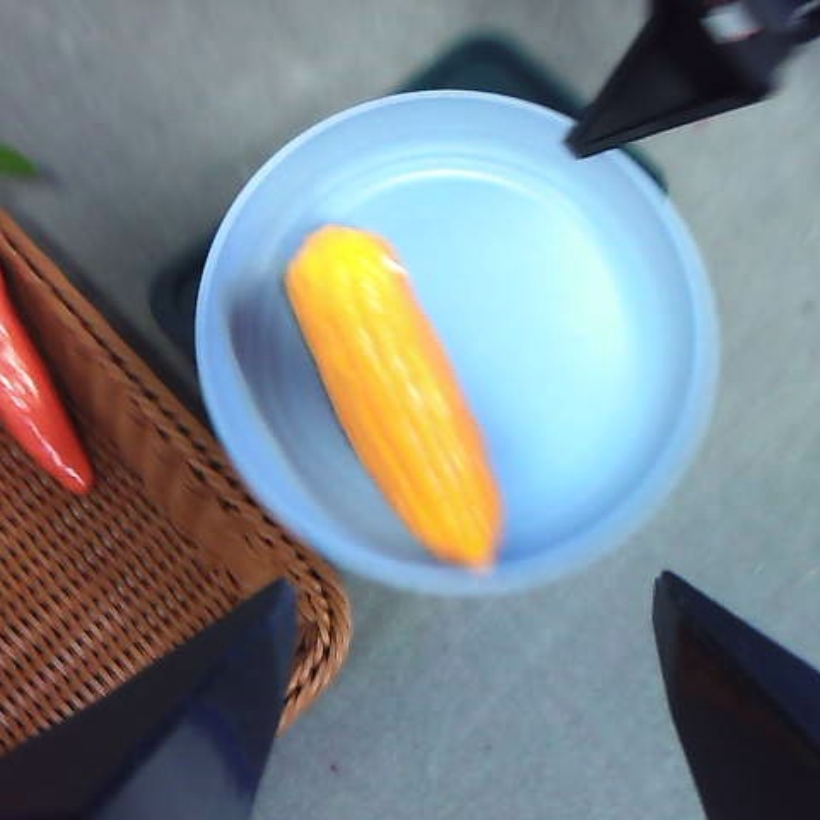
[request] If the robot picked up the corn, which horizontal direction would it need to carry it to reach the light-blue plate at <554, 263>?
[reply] Right
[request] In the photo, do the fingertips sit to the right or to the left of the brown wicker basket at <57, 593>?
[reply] Right
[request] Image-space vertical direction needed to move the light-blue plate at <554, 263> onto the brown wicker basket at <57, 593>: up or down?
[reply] Down
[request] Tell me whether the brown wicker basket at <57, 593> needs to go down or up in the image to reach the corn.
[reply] Up
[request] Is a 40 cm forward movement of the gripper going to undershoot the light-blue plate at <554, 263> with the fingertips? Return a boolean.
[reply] False
